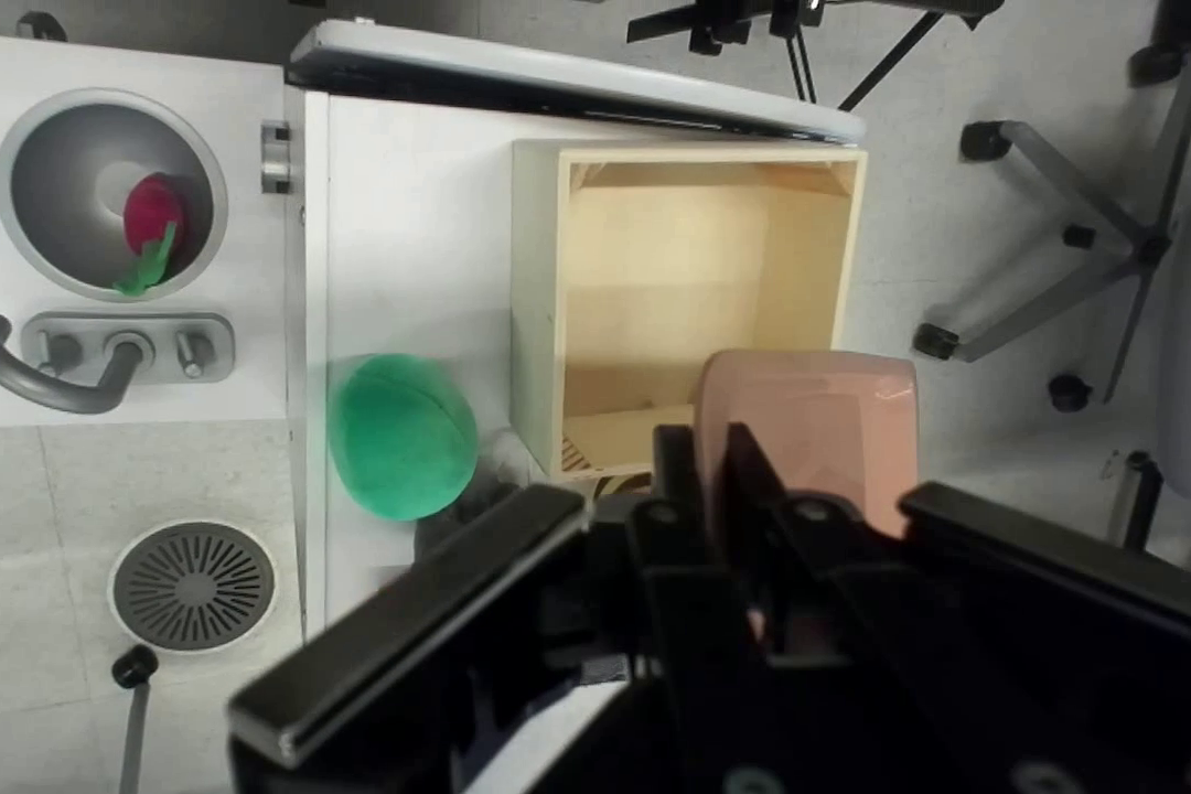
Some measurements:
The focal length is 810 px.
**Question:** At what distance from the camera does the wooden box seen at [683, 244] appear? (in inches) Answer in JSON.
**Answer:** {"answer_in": 15.1}

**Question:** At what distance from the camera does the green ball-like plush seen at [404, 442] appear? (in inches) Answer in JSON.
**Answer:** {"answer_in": 12.2}

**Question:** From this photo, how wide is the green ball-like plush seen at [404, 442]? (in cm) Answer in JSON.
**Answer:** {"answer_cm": 5.7}

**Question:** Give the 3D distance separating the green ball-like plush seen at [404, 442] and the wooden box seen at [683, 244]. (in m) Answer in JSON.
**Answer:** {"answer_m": 0.166}

